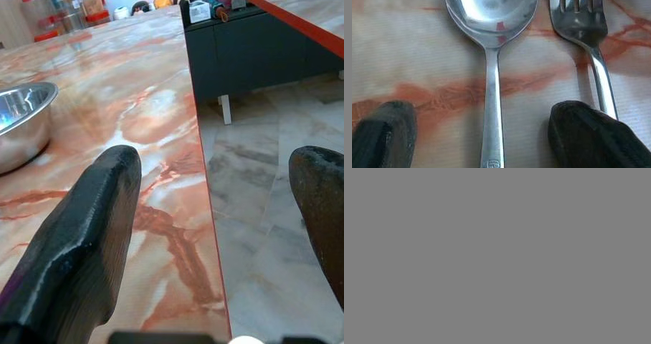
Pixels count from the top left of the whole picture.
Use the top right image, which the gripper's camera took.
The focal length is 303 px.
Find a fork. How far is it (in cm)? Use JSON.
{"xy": [585, 24], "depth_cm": 12.9}
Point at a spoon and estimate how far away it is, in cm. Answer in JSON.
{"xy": [490, 24], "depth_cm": 12.4}
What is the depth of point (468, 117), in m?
0.11
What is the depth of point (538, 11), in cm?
13.5
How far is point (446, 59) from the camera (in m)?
0.12
